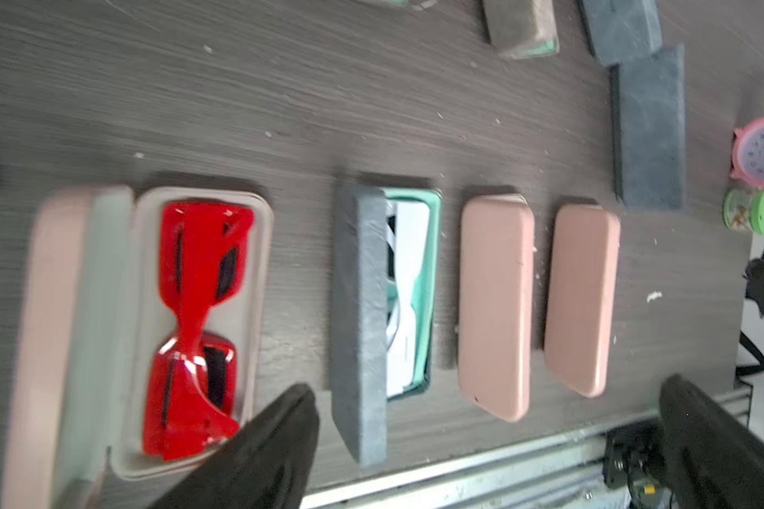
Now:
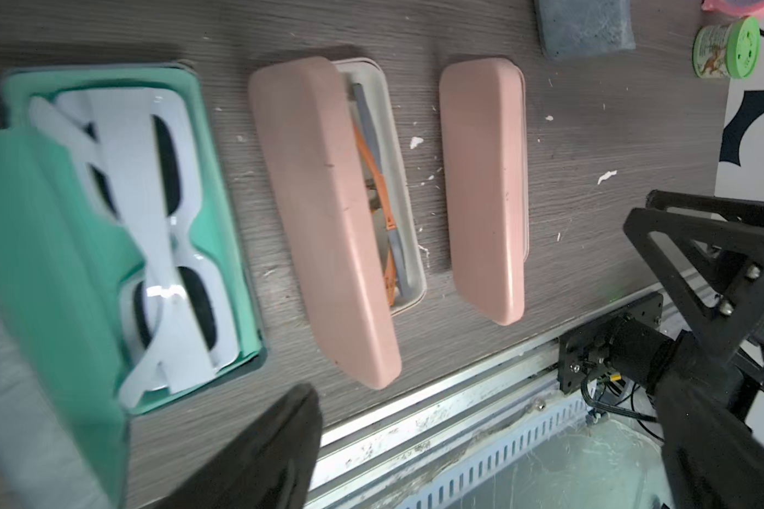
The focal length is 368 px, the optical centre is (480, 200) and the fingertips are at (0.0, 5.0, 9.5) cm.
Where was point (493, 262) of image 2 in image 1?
[588, 344]
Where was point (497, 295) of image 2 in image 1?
[588, 370]
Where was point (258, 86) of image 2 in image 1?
[472, 206]
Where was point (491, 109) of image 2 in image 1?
[600, 239]
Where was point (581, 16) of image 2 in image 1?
[651, 184]
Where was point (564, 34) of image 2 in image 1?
[638, 192]
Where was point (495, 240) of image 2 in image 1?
[592, 328]
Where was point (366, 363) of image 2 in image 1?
[507, 399]
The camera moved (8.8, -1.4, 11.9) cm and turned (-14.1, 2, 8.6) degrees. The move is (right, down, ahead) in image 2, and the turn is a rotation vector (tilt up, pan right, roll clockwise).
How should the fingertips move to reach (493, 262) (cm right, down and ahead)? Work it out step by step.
Same point in image 1: (588, 344)
Lens distortion: small
With the camera's turn undone = (588, 344) rotated by (14.1, -2, -8.6) degrees = (581, 231)
Parallax in x = 581 - 493 = 88 px
Pixels from centre = 581 - 480 = 101 px
Depth = (focal length * move right - pixels from centre * move ahead) / parallax = (368 * 8.8 - 101 * 11.9) / 88 = (3238.4 - 1201.9) / 88 = 2036.5 / 88 = 23.1 cm
Right of the camera ~ 0.8 cm
Down from the camera ~ 3.6 cm
From the fingertips = (right, down, depth) - fingertips = (0.8, 3.6, 23.1) - (0.0, 5.0, 9.5) = (0.8, -1.4, 13.6) cm
Would closing now pinch that exact spot? no
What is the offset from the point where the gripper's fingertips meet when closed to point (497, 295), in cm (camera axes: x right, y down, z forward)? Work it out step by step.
Same point in image 1: (588, 370)
Lens distortion: small
With the camera's turn undone = (588, 370) rotated by (14.1, -2, -8.6) degrees = (583, 254)
Parallax in x = 583 - 497 = 86 px
Pixels from centre = 583 - 480 = 103 px
Depth = (focal length * move right - pixels from centre * move ahead) / parallax = (368 * 8.8 - 103 * 11.9) / 86 = (3238.4 - 1225.7) / 86 = 2012.7 / 86 = 23.4 cm
Right of the camera ~ 1.1 cm
Down from the camera ~ 5.7 cm
From the fingertips = (right, down, depth) - fingertips = (1.1, 5.7, 23.4) - (0.0, 5.0, 9.5) = (1.1, 0.7, 13.9) cm
Would closing now pinch that exact spot? no
